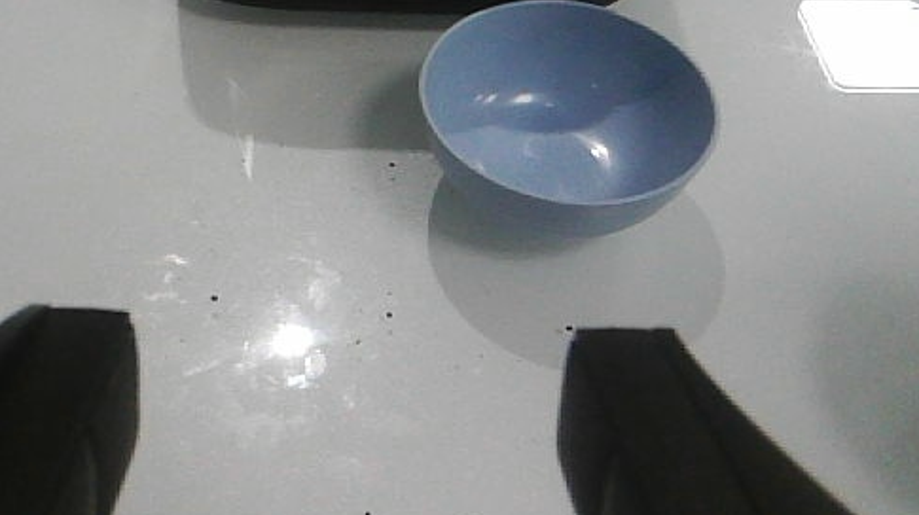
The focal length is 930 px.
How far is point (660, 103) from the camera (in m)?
0.454
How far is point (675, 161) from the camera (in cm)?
42.2
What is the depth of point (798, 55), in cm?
52.8
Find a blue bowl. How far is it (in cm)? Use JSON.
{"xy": [571, 118], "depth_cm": 48.2}
